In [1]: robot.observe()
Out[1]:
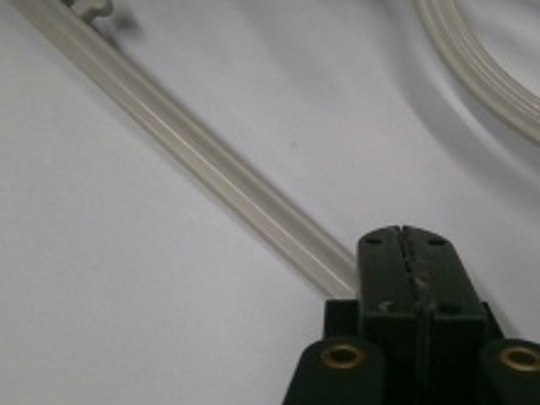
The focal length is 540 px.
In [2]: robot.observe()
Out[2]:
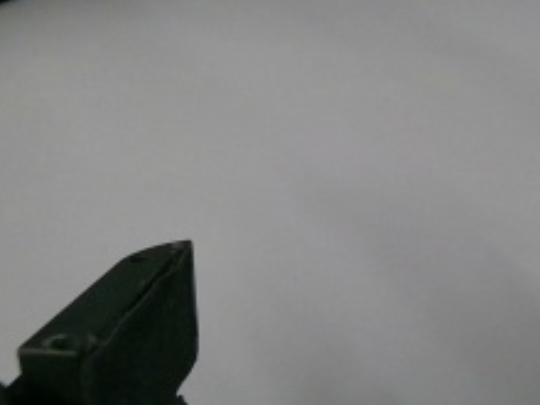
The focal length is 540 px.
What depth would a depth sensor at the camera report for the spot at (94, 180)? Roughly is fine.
235 mm

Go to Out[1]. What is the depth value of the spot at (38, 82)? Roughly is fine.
171 mm

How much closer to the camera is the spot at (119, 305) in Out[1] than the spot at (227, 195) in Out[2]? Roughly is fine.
86 mm

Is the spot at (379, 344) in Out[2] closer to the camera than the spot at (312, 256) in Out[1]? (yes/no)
no

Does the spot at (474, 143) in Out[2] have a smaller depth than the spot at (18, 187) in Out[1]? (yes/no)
no

